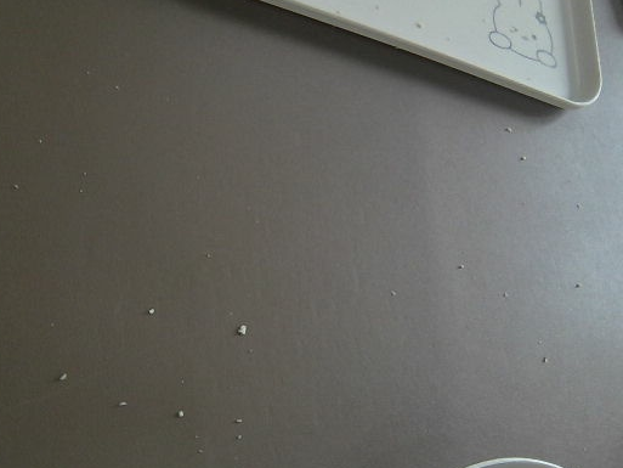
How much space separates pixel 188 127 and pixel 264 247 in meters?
0.067

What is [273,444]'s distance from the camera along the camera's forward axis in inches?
9.49

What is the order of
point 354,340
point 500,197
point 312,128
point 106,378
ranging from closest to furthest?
point 106,378 → point 354,340 → point 312,128 → point 500,197

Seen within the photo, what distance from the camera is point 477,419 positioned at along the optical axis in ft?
0.945

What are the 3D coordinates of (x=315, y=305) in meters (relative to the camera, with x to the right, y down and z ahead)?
(0.002, 0.034, 0.269)

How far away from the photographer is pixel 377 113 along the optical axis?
320mm

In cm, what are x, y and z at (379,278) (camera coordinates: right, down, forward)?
(3.5, 2.3, 28.8)

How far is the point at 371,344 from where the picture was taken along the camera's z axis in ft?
0.902

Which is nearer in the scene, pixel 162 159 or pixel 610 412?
pixel 162 159

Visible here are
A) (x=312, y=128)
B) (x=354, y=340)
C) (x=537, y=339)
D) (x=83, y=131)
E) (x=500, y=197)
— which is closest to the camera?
(x=83, y=131)

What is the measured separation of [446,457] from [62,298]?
19.2 cm

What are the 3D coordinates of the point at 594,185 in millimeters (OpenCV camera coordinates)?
(191, -33, 382)

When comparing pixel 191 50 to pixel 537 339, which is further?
pixel 537 339

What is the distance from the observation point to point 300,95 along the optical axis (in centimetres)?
30.2

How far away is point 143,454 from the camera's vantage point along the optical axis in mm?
219

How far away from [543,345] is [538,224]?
2.98 inches

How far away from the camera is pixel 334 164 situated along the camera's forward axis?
29.8cm

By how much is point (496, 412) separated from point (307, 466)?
111 millimetres

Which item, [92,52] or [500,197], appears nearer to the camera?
[92,52]

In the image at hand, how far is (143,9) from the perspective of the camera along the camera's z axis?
0.278 meters

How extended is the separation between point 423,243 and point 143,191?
0.486 feet

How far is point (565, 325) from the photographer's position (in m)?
0.333

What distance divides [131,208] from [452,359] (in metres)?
0.176
